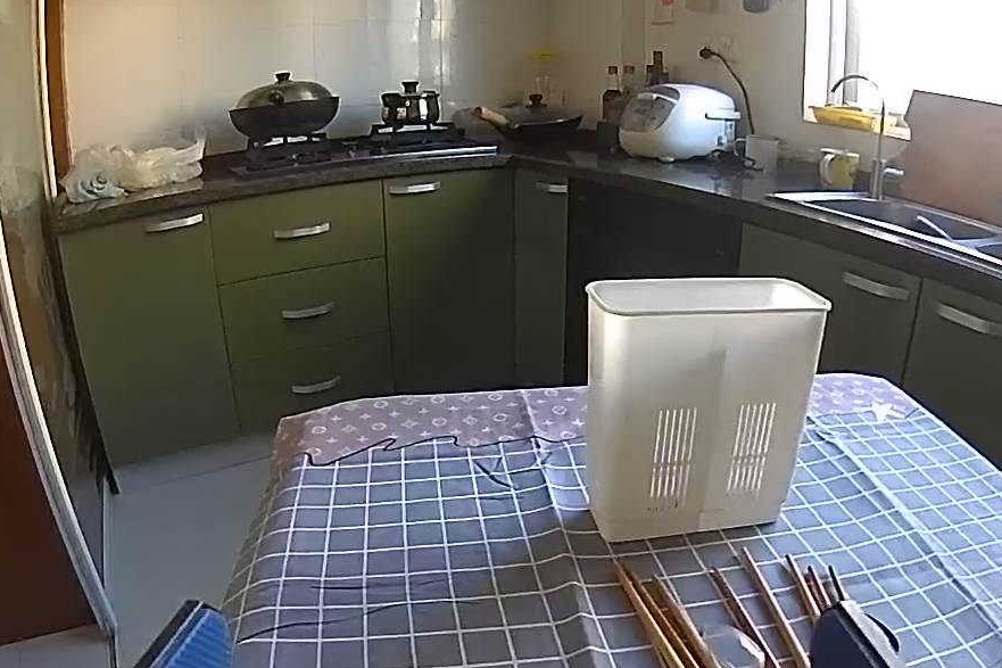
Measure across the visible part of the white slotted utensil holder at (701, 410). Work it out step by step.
Real span ≈ 16.8 cm
Edge pixels: (707, 278), (707, 533)
Span in the image = 533 - 278 = 255 px
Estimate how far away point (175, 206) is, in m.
1.548
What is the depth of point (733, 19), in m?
1.749
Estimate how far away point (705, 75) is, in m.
1.902
